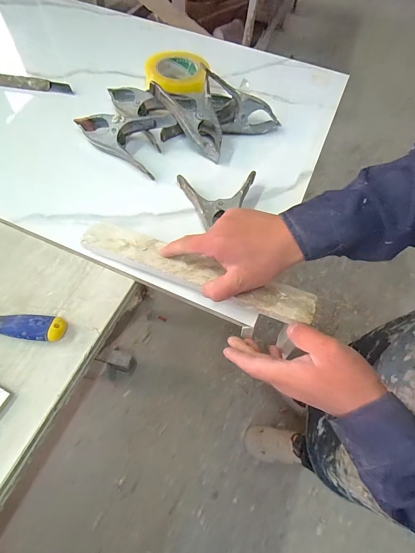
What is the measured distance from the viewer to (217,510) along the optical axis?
3.226 ft

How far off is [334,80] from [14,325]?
76.1 cm

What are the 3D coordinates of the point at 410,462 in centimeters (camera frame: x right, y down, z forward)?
(16.6, 15.2, 24.1)

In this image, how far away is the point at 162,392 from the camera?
3.705 feet

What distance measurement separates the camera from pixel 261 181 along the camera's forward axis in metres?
0.477

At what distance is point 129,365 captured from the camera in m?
1.044

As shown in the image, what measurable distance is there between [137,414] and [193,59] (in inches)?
43.05

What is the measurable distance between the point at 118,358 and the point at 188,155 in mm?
776

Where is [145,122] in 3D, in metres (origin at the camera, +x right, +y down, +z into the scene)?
(-0.099, -0.247, 0.475)

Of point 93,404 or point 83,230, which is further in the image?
point 93,404

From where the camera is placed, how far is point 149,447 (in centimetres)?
105.3

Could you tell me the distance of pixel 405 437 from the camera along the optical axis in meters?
0.248

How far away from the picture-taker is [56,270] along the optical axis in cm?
39.6

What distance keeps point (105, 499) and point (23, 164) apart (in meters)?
1.002

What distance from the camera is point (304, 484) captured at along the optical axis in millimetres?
1013

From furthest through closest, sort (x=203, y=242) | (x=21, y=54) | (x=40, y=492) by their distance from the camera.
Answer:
(x=40, y=492) → (x=21, y=54) → (x=203, y=242)

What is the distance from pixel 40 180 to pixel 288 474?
3.762 feet

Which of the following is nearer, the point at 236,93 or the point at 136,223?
the point at 136,223

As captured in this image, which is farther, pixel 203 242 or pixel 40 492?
pixel 40 492

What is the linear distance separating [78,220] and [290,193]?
1.071ft

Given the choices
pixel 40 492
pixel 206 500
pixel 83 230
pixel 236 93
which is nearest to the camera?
pixel 83 230

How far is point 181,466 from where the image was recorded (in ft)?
3.383

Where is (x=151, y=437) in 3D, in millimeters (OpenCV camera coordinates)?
(-202, 582, 1068)
